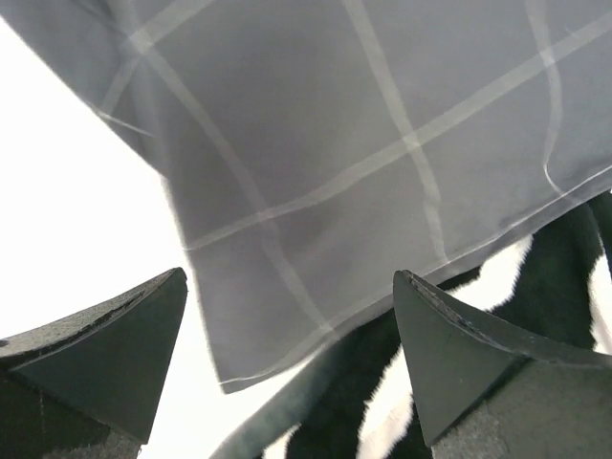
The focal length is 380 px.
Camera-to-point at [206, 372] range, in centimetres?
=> 27.7
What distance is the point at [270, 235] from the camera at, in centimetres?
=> 20.6
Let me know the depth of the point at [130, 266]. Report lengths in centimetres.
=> 24.5
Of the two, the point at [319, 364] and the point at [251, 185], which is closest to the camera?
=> point at [251, 185]
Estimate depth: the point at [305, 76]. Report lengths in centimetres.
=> 16.9
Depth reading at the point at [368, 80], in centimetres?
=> 17.5
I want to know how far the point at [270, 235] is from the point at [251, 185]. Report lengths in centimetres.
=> 3.1
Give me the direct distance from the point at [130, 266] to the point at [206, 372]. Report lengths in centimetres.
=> 9.7
